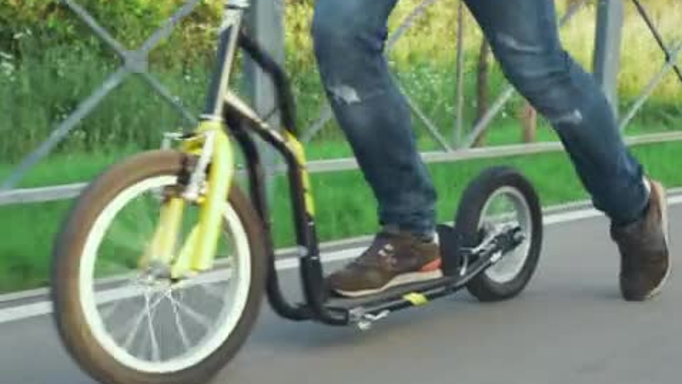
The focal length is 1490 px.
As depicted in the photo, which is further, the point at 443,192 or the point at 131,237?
the point at 443,192

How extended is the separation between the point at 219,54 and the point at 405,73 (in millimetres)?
4535

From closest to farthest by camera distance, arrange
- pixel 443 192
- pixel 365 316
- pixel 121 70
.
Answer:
pixel 365 316 → pixel 121 70 → pixel 443 192

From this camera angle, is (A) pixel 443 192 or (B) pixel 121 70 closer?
(B) pixel 121 70

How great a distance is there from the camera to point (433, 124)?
7.05m

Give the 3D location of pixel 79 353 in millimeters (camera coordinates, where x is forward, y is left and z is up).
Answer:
(3165, 554, -341)

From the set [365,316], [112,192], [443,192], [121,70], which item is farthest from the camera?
[443,192]

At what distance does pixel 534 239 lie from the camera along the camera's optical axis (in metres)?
4.63

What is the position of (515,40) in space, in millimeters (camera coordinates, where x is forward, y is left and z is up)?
(3951, -463, 401)

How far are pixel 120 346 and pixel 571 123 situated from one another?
4.85 ft

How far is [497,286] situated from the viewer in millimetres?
4472

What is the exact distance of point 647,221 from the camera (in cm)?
443

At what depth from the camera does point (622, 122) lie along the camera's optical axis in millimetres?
8166

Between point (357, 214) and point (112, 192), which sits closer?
point (112, 192)

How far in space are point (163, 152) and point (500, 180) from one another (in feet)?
4.83

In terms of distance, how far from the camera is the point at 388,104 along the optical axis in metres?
3.91

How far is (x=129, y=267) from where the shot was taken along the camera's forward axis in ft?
11.0

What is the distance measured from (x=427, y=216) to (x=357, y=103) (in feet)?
1.33

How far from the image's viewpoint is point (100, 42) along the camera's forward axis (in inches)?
232

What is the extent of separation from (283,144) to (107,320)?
24.3 inches

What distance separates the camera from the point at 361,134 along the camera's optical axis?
12.8 feet

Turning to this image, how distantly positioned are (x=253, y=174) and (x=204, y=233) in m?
0.29

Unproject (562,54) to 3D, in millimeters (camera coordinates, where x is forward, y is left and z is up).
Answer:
(4075, -607, 375)
